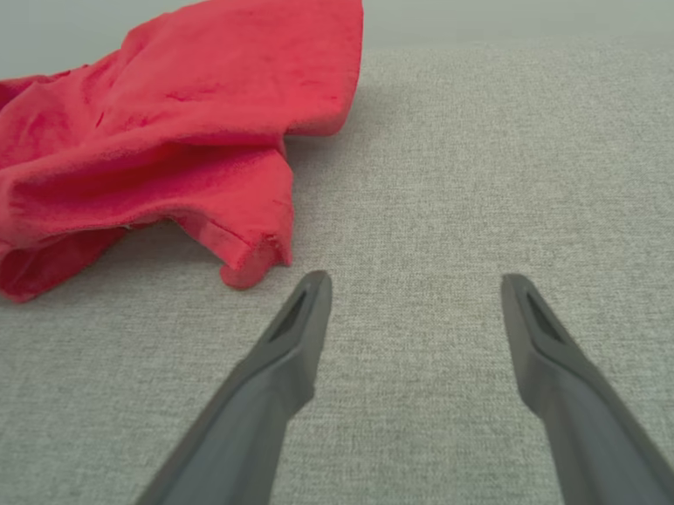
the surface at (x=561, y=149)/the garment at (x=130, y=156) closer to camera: garment at (x=130, y=156)
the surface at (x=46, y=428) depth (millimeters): 159
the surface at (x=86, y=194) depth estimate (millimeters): 168
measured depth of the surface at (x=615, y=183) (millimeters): 184
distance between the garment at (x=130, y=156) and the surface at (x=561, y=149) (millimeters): 193
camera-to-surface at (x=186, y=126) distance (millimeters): 171
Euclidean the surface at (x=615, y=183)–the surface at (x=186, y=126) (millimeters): 186
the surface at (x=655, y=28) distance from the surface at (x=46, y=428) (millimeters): 777
